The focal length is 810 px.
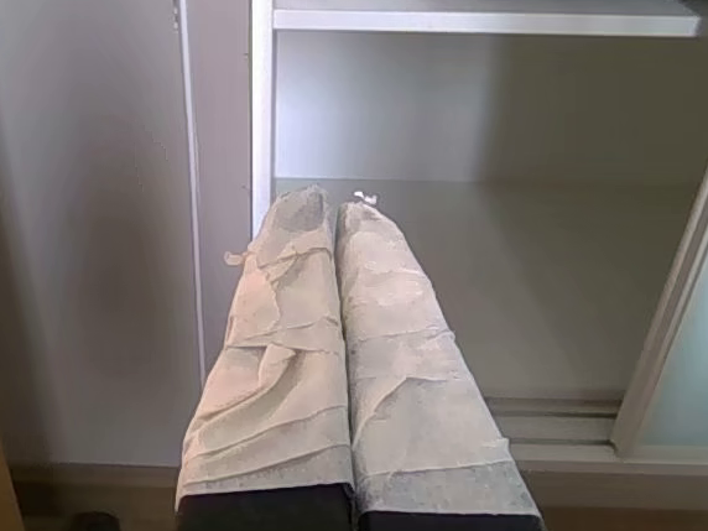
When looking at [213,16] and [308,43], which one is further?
[308,43]

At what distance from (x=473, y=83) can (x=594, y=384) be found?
1.601 ft

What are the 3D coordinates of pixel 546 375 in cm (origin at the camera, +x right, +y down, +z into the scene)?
(22.7, 13.2, 101.8)

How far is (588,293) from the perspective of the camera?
1.151m

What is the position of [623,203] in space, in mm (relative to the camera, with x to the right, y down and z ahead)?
(410, -98, 1316)

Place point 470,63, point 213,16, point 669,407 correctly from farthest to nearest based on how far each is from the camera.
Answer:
point 470,63, point 669,407, point 213,16

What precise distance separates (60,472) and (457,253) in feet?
2.080

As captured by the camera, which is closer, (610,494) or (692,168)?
(610,494)

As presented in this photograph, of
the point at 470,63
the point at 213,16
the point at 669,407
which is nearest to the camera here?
the point at 213,16

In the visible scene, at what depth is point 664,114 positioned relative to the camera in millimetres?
1300

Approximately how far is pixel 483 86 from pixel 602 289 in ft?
1.139

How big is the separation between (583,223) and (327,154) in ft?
1.329

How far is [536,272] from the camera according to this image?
3.856 feet

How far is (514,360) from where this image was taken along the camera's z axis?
1.031 m

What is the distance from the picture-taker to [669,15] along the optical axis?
733 mm

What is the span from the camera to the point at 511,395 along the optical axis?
97.9 centimetres

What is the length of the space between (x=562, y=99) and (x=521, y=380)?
1.591 feet

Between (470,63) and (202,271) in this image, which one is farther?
(470,63)

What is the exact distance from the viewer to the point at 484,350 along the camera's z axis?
1.039 m

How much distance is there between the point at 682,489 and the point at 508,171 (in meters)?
0.581

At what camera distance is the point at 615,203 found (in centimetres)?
131.5

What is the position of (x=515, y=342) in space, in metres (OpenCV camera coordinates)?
(0.199, 0.096, 1.060)

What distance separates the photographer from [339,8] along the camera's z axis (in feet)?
2.337
